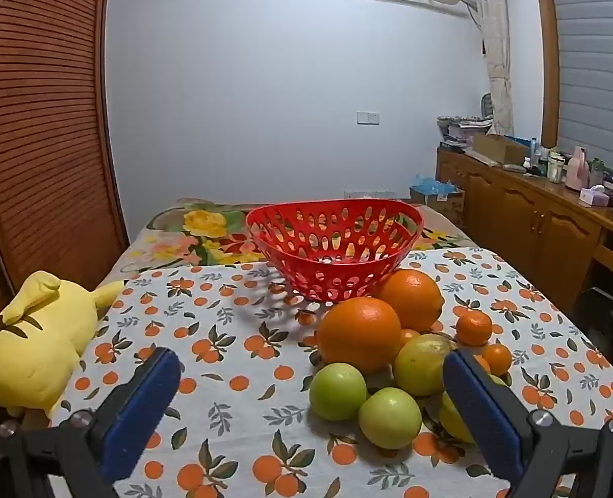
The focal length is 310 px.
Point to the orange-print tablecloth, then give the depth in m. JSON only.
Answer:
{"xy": [234, 457], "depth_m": 0.219}

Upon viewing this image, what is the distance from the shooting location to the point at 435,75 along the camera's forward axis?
2.02 m

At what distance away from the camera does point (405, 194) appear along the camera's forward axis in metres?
2.44

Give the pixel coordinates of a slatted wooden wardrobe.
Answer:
(30, 126)

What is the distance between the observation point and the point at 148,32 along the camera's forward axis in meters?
1.64

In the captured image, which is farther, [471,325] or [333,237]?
[333,237]

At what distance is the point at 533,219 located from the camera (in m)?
1.31

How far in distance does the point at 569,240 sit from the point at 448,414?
4.602 feet

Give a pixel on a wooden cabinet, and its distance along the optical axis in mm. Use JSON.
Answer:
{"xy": [531, 221], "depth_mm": 1338}

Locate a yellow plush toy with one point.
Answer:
(38, 340)

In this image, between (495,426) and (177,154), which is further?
(177,154)

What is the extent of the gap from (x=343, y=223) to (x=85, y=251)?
3.190 ft

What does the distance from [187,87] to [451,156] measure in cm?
197.2

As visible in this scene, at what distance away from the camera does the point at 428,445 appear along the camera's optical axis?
220mm

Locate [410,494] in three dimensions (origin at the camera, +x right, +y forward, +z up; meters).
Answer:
(0.081, 0.180, -0.192)

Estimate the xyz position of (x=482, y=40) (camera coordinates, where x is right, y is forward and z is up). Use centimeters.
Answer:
(143.9, 187.1, 175.4)

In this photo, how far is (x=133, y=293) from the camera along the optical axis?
1.482ft

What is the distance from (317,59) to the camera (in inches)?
75.50

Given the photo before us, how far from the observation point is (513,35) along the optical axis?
1.50 meters

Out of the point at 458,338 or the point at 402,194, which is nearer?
the point at 458,338

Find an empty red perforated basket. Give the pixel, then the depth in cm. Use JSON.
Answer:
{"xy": [334, 238], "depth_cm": 55.0}

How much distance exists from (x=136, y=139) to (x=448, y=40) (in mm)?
2508
